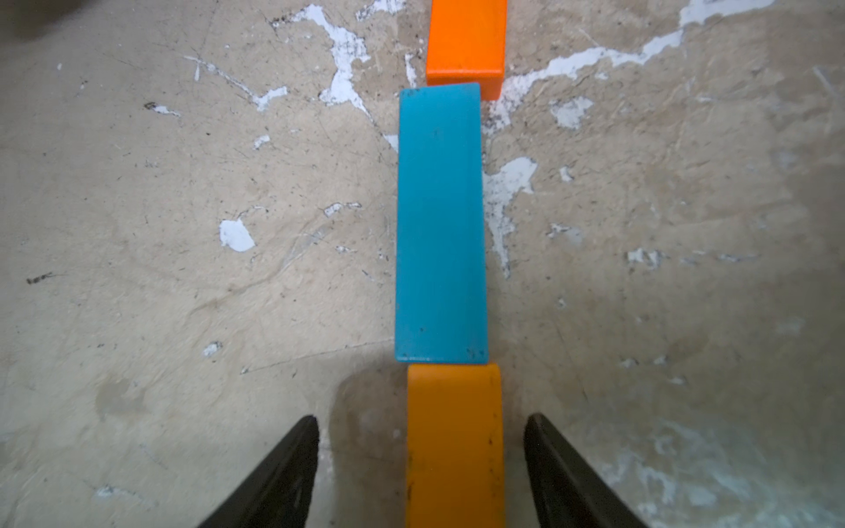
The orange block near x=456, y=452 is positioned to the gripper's right.
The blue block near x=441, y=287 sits 0.044m from the gripper's fingertips.
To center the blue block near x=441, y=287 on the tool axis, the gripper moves 0.006m right and 0.039m up.
